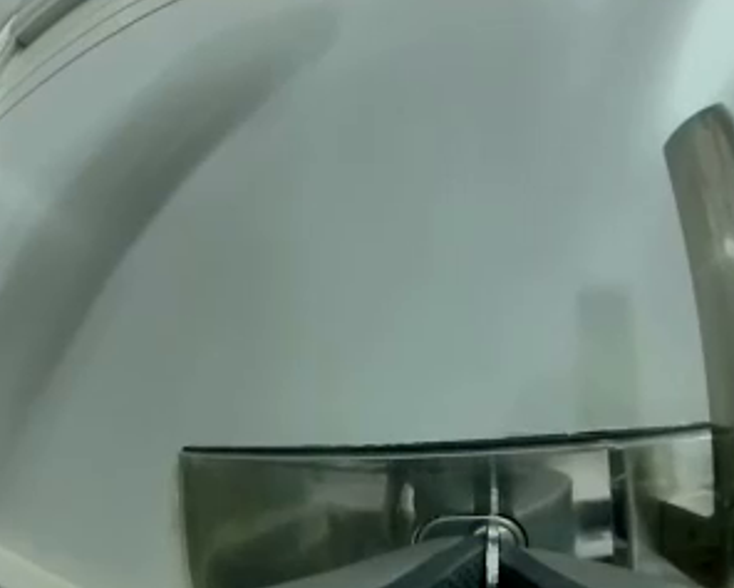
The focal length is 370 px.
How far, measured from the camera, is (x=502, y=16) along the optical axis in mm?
210

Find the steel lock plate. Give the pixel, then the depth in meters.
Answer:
[313, 504], 0.132 meters

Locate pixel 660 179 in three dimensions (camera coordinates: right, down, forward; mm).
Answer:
(131, -61, 139)

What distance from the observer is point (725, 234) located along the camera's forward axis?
0.207 feet

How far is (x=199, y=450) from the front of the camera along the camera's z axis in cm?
16.3

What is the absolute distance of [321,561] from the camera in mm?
123

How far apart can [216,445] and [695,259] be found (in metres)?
0.190

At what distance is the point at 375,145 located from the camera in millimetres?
193

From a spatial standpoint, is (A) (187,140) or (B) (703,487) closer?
(B) (703,487)

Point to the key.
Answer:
(492, 534)

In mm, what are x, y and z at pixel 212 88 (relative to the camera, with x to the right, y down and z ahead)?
(-115, -143, 264)

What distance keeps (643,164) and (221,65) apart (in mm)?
288

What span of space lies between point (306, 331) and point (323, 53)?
0.185 metres

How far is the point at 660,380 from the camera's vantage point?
109 millimetres

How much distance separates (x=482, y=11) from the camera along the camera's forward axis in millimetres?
217

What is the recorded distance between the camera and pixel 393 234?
0.170 m

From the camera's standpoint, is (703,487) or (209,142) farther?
(209,142)
